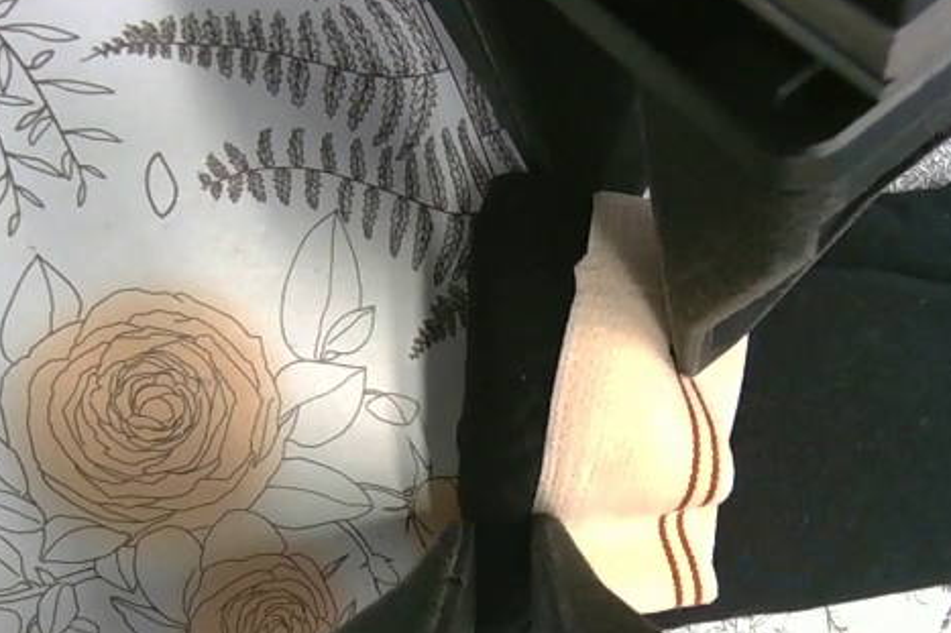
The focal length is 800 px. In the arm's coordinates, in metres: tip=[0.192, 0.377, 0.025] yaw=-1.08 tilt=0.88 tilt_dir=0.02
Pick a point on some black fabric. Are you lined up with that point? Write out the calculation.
Black fabric: at (897, 430)
Where the gripper would land if lowered straight down: (475, 525)
Error right in the image ≈ 0.106 m
Error up in the image ≈ 0.015 m
Image right, in the arm's axes = (cos(yaw), sin(yaw)) = (cos(-1.08), sin(-1.08)) = (0.471, -0.882)
Image up, in the arm's axes = (-sin(yaw), cos(yaw)) = (0.882, 0.471)
Move = error right × image right + error up × image up = 0.106 × (0.471, -0.882) + 0.015 × (0.882, 0.471) = (0.063, -0.086) m
New position = tip + move = (0.192, 0.377) + (0.063, -0.086) = (0.255, 0.291) m
Length of the move = √(0.063² + (-0.086)²) = 0.107 m
Lined up (within 0.02 m)? 0.107 ≥ 0.02, so no
